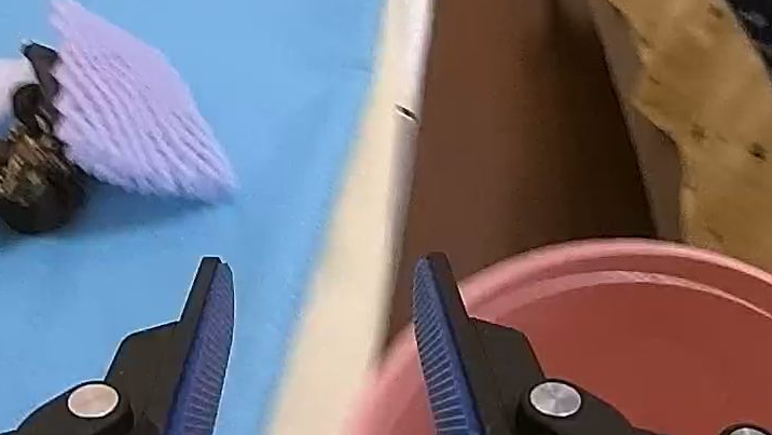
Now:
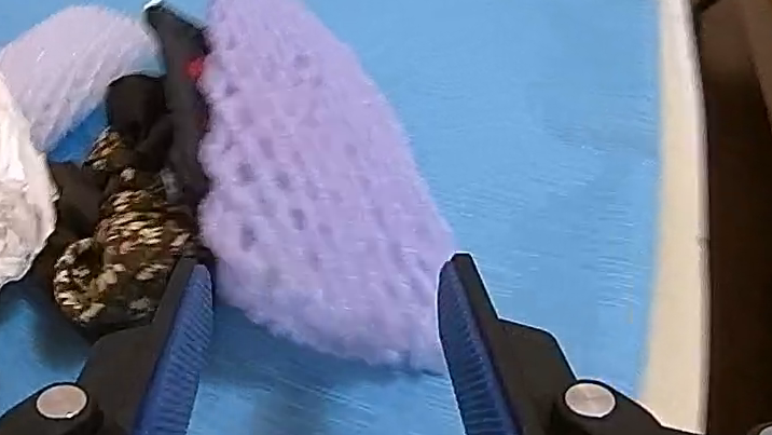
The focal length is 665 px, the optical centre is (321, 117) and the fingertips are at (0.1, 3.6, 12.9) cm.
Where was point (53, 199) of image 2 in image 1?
out of view
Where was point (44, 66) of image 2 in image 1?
out of view
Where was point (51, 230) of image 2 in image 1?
out of view
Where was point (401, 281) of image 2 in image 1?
[169, 150]
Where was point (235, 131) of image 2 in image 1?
[70, 93]
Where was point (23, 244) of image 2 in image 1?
out of view
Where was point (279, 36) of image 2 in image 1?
[99, 45]
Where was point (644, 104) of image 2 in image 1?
[364, 38]
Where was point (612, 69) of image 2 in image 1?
[343, 22]
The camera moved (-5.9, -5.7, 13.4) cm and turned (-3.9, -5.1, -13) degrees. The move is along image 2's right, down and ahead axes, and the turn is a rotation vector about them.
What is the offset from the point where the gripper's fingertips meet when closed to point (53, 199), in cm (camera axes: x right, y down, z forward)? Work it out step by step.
Same point in image 1: out of view, so can't triangulate
Estimated depth: about 15.3 cm
Right of the camera: about -6.6 cm
Down from the camera: about 2.0 cm
Offset = (right, down, depth) - fingertips = (-6.6, 2.0, 15.3) - (0.1, 3.6, 12.9) = (-6.7, -1.6, 2.4) cm
Between the fingers? no
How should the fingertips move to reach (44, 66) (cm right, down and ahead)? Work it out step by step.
Same point in image 1: out of view, so can't triangulate
Estimated depth: about 21.4 cm
Right of the camera: about -9.5 cm
Down from the camera: about -1.8 cm
Offset = (right, down, depth) - fingertips = (-9.5, -1.8, 21.4) - (0.1, 3.6, 12.9) = (-9.6, -5.4, 8.5) cm
Between the fingers? no
